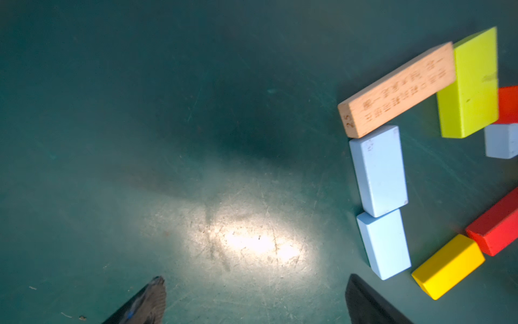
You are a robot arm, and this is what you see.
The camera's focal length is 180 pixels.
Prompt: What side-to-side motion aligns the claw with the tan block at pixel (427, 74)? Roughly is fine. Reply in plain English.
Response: 4 inches to the right to line up with the tan block at pixel (427, 74).

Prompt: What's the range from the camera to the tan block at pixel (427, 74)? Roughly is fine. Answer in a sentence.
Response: I'd estimate 5 inches.

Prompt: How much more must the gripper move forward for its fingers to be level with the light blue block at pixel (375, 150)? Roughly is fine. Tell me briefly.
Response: About 2 inches, forward only.

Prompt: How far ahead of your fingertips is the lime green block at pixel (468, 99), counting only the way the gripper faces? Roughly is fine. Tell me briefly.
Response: About 3 inches along the axis.

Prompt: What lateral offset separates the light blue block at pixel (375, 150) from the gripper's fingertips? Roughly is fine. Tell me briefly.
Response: Around 3 inches to the right.

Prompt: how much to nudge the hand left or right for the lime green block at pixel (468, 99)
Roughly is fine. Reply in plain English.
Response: 6 inches to the right to line up with the lime green block at pixel (468, 99).

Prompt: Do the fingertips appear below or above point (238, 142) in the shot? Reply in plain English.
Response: The fingertips appear below point (238, 142) in the shot.

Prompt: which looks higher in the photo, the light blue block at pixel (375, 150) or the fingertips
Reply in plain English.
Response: In the photo, the light blue block at pixel (375, 150) appears higher than the fingertips.

